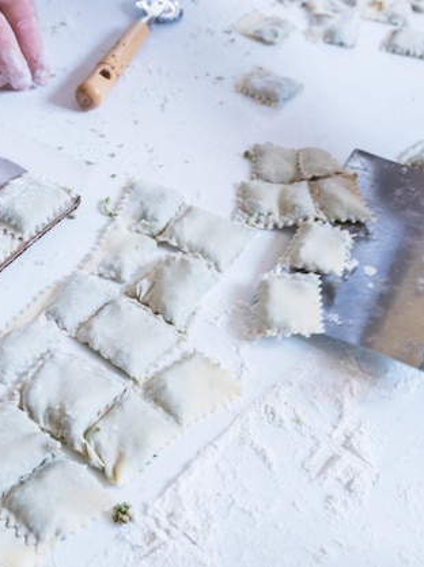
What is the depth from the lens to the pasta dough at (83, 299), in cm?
46.6
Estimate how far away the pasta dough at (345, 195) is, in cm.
51.5
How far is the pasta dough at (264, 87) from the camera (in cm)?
60.7
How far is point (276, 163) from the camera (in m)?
0.551
